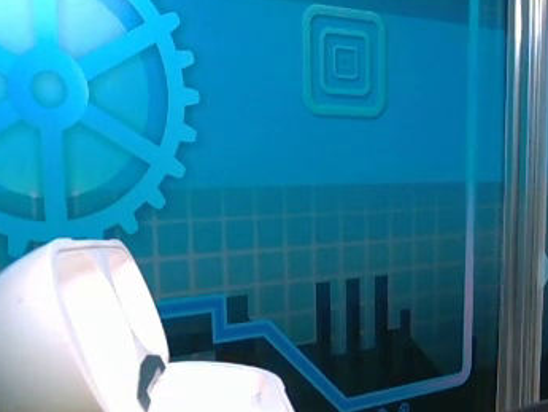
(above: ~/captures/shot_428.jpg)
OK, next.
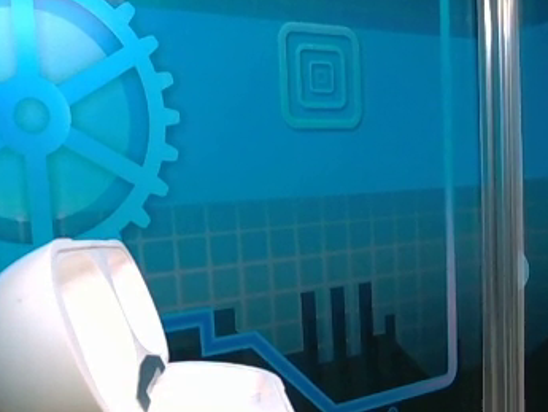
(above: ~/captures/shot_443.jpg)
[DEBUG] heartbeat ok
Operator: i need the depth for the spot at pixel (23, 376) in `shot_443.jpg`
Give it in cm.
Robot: 5.9 cm.
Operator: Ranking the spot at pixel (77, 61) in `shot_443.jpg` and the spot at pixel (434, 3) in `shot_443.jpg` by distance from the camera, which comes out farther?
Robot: The spot at pixel (434, 3) in `shot_443.jpg`.
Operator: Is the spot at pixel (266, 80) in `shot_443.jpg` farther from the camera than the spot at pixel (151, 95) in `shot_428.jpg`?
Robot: Yes.
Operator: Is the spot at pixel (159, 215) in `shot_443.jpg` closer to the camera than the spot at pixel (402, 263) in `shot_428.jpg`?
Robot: Yes.
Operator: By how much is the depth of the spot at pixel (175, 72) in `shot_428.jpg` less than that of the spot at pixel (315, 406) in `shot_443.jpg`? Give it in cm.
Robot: 10.9 cm.
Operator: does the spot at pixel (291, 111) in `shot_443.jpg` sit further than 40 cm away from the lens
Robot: Yes.
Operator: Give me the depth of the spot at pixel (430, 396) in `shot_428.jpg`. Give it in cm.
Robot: 79.0 cm.
